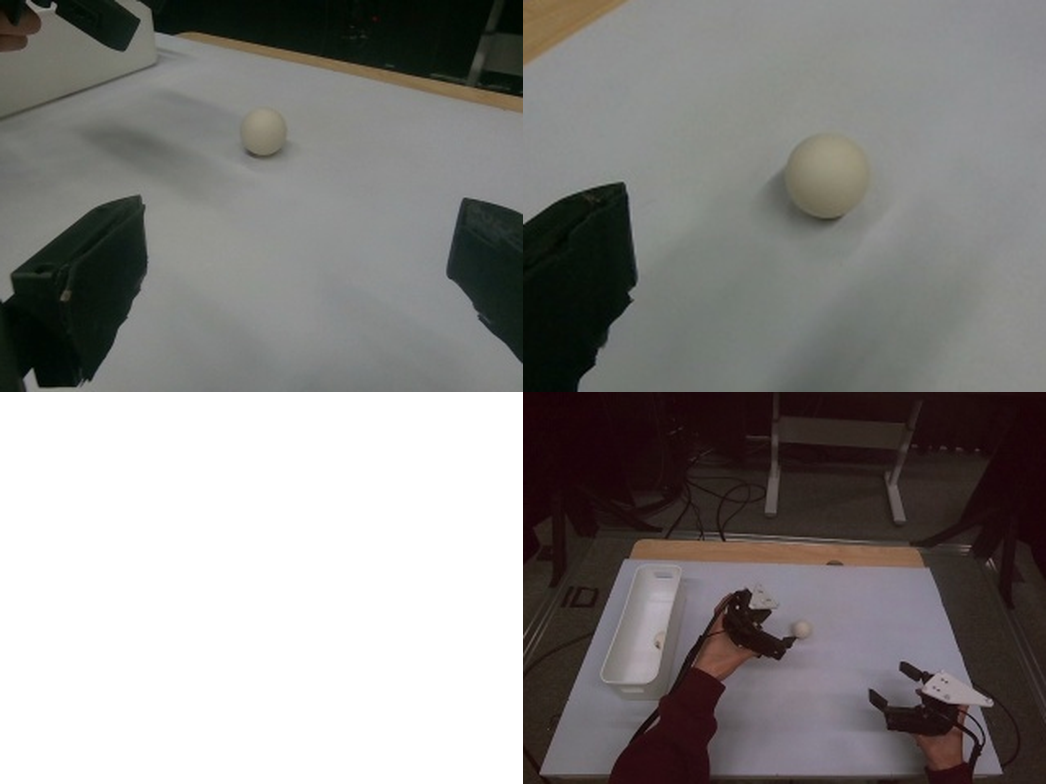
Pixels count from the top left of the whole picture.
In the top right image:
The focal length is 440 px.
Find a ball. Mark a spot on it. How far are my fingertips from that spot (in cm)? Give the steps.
Where the fingertips would meet: at (844, 215), depth ≈ 11.4 cm
Ball: at (829, 176), depth ≈ 19.4 cm
Forward = object depth - fingertip depth = 19.4 - 11.4 = 8.0 cm
Right of the fingertips ≈ 0.0 cm
Down from the fingertips ≈ -1.2 cm
Distance = √(forward² + right² + down²) = √(8.0² + 0.0² + (-1.2)²) = 8.1 cm
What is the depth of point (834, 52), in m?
0.284
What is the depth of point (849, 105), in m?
0.260
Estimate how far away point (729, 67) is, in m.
0.278
